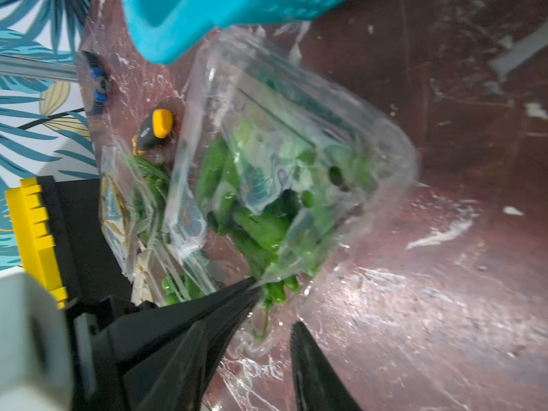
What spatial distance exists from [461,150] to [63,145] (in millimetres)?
817

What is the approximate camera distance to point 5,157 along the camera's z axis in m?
0.484

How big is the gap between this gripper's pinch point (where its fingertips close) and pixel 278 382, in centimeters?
19.9

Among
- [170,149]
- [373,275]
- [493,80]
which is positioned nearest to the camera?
[493,80]

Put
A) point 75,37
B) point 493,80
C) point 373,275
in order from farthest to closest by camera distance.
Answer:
point 75,37, point 373,275, point 493,80

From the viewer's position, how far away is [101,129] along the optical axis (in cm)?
49.1

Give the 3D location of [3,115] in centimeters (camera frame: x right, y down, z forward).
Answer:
(-66.3, -20.5, 48.4)

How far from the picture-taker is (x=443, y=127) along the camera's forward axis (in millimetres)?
127

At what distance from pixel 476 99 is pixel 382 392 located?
7.12 inches

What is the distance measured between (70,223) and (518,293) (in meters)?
0.641

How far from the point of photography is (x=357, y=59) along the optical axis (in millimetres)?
144

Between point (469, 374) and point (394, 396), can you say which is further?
point (394, 396)

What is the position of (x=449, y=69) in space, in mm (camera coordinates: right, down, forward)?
(84, -61, 122)

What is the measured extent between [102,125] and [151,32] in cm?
52.9

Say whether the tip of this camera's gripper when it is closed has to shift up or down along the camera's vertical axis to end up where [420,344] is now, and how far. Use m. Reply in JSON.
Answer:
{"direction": "down", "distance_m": 0.030}

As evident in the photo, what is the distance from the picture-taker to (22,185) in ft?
1.294

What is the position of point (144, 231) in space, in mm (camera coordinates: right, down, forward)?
(-154, 28, 256)

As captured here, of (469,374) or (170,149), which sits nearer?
(469,374)

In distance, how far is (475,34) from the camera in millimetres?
114

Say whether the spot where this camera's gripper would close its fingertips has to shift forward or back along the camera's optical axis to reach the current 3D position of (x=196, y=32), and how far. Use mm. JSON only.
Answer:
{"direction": "back", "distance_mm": 19}

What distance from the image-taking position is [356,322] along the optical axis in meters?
0.179

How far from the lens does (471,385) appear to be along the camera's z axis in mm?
143

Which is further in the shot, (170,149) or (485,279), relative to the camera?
(170,149)

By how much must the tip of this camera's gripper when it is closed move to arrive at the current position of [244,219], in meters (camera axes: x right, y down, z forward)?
(-0.009, -0.041, 0.057)

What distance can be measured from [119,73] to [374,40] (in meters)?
0.421

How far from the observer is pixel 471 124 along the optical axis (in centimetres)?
12.1

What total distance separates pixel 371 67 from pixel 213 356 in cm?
18.5
